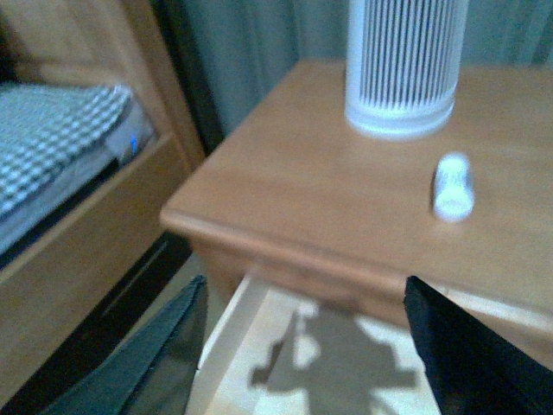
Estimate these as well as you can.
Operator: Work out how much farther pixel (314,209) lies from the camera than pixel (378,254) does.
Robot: 5.0 cm behind.
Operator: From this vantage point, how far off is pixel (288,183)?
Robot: Approximately 36.5 cm.
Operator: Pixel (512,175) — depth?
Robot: Estimated at 31.9 cm.
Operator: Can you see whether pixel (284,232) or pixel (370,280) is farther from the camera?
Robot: Pixel (284,232), I'd say.
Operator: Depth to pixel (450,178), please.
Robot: 29.8 cm, roughly.
